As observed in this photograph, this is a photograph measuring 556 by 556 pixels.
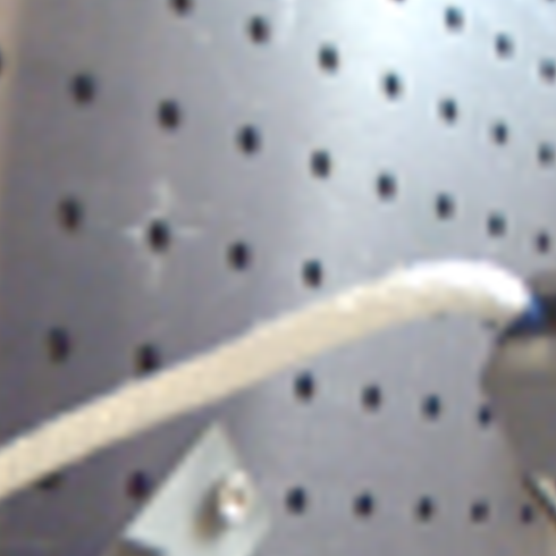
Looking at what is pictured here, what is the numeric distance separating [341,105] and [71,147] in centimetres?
8.5

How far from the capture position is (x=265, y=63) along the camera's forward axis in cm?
24.8

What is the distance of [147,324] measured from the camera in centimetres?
22.5

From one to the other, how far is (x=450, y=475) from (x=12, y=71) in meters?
0.16

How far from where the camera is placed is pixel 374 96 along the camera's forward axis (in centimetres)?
26.8

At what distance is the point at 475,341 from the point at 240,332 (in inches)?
3.51

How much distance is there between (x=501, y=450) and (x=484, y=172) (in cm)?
7.1

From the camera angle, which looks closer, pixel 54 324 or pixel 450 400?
pixel 54 324

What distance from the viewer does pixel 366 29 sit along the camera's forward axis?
0.27 meters

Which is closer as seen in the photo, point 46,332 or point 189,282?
point 46,332

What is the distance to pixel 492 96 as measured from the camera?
11.70 inches

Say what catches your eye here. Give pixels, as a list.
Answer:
- cable (189, 391)

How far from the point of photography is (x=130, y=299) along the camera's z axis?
0.730 feet

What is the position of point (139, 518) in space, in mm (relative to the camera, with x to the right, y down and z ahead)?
(-35, 45, 217)

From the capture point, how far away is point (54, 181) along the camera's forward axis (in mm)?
213

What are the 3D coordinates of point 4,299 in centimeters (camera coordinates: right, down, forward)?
(-6.5, 0.3, 20.5)

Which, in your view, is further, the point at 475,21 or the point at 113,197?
the point at 475,21

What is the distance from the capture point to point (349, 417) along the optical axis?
0.26 meters
